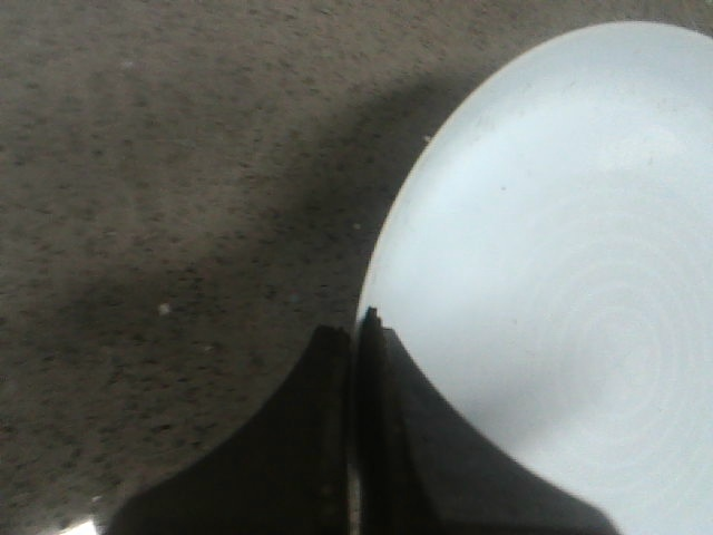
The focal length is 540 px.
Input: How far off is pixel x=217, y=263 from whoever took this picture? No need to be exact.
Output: 20 centimeters
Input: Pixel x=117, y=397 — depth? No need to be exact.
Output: 18 centimeters
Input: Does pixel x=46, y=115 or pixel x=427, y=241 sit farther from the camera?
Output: pixel x=46, y=115
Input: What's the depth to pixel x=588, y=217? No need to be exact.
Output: 17 centimeters
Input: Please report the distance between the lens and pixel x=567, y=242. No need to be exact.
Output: 17 centimeters
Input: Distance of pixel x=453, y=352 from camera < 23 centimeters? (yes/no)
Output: yes
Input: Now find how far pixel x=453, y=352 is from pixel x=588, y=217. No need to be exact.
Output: 6 centimeters
